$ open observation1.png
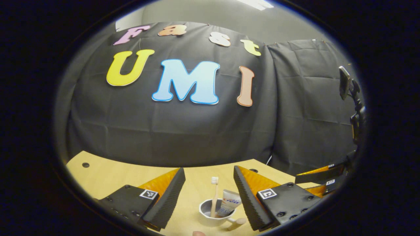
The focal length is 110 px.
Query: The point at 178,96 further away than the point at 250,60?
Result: no
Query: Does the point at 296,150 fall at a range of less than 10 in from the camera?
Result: no
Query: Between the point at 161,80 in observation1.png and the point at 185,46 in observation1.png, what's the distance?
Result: 14 in
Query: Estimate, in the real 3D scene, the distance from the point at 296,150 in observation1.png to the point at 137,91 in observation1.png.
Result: 53 in
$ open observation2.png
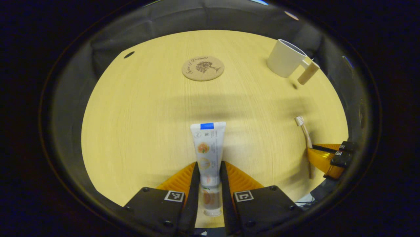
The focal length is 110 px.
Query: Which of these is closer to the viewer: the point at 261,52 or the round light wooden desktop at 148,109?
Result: the round light wooden desktop at 148,109
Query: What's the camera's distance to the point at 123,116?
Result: 6 in
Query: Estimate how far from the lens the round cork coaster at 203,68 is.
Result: 7 in
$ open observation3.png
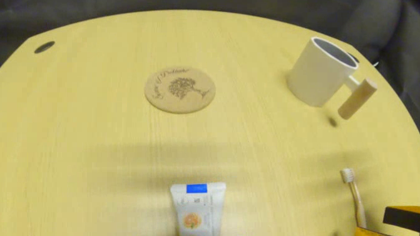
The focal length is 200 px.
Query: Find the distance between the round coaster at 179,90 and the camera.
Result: 10 in
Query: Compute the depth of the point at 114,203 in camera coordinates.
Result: 6 in
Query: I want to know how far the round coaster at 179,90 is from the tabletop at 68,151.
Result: 6 in
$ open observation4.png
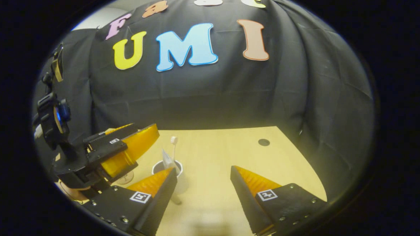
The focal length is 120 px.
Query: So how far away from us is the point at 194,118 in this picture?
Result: 25 in
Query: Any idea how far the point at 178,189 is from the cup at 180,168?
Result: 3 in
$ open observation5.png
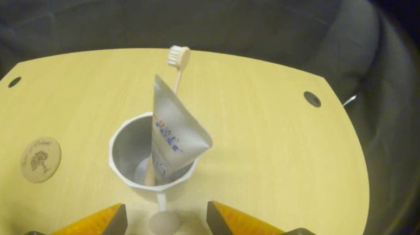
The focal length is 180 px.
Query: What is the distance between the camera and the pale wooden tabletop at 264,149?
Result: 10 in
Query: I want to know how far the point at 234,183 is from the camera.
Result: 8 in
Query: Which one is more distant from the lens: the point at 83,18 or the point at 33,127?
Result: the point at 83,18
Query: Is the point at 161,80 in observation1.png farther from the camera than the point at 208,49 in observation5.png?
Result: yes
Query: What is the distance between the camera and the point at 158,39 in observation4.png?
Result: 18 in
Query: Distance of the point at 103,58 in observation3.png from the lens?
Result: 11 in
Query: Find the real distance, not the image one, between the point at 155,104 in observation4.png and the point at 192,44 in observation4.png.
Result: 17 in
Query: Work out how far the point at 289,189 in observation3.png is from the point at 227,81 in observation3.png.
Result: 7 in
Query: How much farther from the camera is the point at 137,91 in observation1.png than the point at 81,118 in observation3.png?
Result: 12 in
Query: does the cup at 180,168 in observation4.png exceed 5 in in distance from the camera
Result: yes
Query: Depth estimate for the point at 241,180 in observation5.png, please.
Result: 9 in
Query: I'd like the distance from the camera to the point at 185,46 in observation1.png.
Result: 23 in
